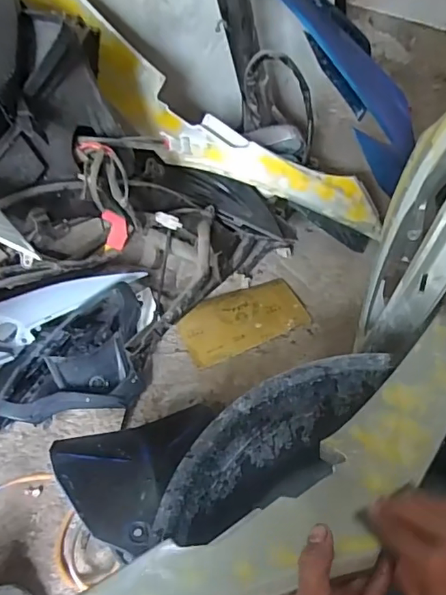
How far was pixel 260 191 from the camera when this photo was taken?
0.969m

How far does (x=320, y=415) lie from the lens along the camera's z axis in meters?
0.615

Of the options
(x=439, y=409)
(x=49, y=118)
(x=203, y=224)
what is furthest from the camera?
(x=203, y=224)

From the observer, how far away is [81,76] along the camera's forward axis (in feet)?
2.203

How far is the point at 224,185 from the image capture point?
96.5 centimetres

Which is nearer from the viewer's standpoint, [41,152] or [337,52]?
[41,152]

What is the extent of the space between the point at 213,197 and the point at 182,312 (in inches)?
10.29

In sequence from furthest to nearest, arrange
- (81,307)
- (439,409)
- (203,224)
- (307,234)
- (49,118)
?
(307,234)
(81,307)
(203,224)
(49,118)
(439,409)

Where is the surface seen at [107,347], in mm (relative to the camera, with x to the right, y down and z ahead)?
(-191, 91, 877)

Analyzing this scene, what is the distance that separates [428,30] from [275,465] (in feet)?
4.245

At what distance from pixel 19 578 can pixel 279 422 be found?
0.436 m

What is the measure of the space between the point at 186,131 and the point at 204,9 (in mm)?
347

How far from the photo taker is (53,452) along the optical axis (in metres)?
0.694

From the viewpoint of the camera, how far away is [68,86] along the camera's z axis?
656 mm

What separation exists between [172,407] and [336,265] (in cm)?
43.6

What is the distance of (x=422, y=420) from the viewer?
45.8cm

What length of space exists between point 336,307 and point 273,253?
19.2cm

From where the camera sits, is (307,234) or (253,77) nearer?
(253,77)

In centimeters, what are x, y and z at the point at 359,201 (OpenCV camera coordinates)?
(25.8, -17.3, 95.2)

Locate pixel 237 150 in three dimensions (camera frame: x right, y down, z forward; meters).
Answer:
(0.032, -0.241, 0.906)

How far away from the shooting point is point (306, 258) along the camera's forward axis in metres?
1.035

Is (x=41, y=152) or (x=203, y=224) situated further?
(x=203, y=224)

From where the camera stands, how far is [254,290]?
979 millimetres
